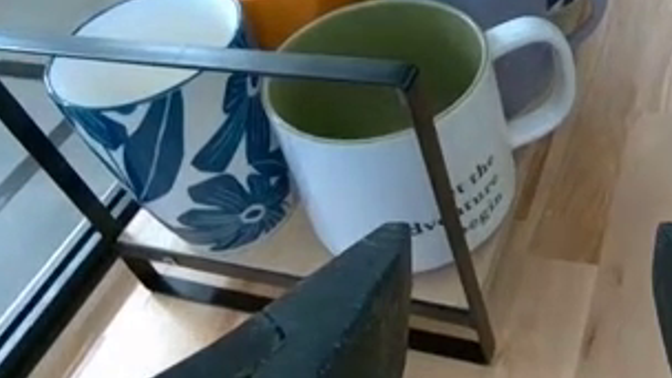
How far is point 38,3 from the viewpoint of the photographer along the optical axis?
106.69 inches

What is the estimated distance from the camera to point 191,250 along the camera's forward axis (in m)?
0.37

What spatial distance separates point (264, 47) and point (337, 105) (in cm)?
8.7

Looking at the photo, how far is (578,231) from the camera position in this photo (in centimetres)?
36.9

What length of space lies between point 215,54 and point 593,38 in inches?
12.42

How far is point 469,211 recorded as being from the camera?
11.60 inches

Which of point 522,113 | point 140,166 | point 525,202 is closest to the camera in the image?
point 140,166

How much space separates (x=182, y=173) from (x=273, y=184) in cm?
4.4

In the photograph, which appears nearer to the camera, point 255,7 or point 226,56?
point 226,56

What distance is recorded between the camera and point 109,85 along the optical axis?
29.9 cm

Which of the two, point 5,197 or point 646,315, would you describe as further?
point 5,197

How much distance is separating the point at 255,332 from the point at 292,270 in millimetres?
275

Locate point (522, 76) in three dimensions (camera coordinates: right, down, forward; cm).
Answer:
(8.9, -5.4, 33.2)

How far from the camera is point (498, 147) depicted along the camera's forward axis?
0.975 ft

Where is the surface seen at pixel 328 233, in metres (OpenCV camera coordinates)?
(-0.002, 0.019, 0.321)

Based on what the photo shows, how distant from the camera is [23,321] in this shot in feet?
1.37

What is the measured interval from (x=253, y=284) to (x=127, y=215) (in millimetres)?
93

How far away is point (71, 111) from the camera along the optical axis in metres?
0.31

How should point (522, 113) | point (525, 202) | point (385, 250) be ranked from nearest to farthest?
point (385, 250) → point (522, 113) → point (525, 202)

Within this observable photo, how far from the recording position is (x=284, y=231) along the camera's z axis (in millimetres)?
361

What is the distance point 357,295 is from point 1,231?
1951 mm

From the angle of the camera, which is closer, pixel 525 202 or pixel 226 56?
pixel 226 56

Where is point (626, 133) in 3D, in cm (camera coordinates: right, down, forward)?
(17.3, -3.2, 40.4)
